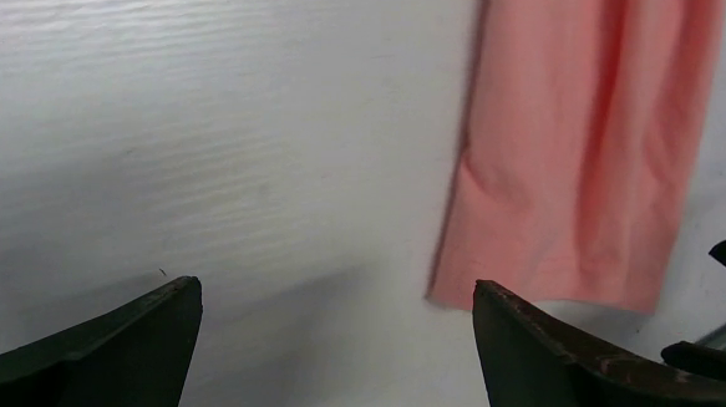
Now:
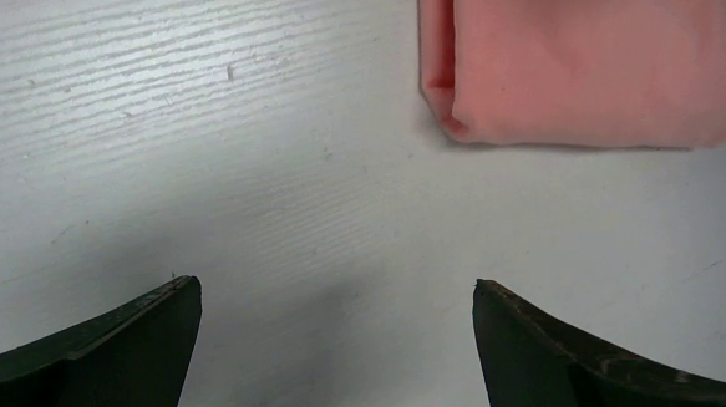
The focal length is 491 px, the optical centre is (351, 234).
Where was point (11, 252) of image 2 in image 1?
out of view
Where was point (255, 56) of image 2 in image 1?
out of view
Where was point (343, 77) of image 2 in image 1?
out of view
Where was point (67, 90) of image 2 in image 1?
out of view
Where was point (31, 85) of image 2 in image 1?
out of view
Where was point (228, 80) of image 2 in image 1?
out of view
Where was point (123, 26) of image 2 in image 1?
out of view
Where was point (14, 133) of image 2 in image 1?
out of view
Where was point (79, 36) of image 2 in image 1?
out of view
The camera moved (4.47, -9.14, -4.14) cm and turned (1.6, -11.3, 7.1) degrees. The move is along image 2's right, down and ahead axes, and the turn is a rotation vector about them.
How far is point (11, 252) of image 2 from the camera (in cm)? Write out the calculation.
Same point in image 1: out of view, so can't triangulate
Estimated depth ≈ 18.6 cm
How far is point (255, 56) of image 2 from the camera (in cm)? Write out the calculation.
Same point in image 1: out of view, so can't triangulate
Estimated depth ≈ 20.4 cm
